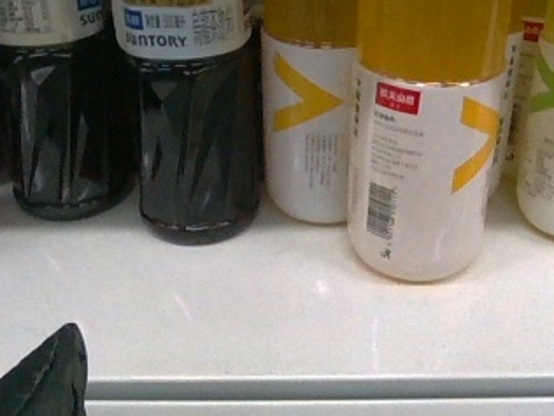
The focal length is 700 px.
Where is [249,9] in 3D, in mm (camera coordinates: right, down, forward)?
(-13, -93, 325)

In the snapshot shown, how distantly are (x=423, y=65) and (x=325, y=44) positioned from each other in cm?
5.9

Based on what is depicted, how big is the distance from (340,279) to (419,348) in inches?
2.14

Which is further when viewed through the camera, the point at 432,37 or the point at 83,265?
the point at 83,265

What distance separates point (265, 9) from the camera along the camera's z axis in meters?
0.322

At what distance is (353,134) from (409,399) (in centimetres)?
11.7

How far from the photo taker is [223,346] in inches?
11.85

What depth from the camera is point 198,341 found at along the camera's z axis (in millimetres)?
304

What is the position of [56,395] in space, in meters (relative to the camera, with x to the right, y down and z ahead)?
(-0.028, 0.024, 0.090)

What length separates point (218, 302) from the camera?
1.062 feet

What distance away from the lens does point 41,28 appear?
1.066ft

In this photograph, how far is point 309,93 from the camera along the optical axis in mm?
330

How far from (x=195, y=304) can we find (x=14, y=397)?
9.47 inches

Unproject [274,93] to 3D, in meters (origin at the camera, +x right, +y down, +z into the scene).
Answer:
(-0.001, -0.055, 0.337)

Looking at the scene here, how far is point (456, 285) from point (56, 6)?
22.7 cm

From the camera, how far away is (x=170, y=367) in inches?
11.54

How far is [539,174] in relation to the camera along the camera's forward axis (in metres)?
0.342

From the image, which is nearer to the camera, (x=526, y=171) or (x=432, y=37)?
(x=432, y=37)

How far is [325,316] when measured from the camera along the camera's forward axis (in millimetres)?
313

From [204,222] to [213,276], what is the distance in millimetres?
30
